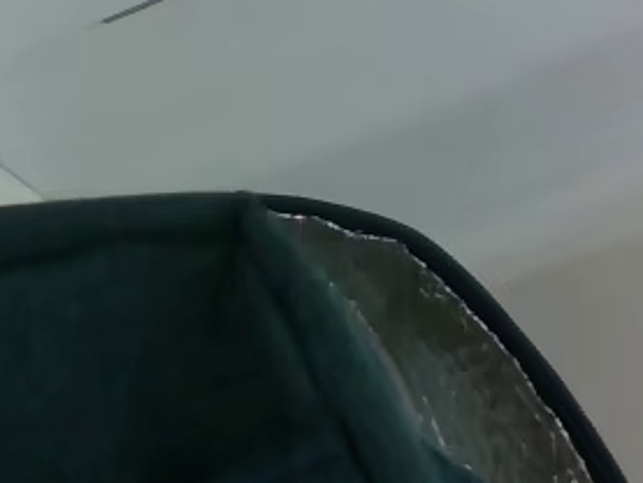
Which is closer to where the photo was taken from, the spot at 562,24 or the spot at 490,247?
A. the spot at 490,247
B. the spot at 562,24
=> B
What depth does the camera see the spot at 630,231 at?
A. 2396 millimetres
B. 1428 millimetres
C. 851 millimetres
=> B
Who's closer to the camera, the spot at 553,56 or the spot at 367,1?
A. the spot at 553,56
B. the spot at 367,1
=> B
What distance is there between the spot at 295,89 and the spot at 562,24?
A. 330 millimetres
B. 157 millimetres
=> B
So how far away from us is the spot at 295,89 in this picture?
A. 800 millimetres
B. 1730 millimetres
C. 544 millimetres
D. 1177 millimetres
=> A
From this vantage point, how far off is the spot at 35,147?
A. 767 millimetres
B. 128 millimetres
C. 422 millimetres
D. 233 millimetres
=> A
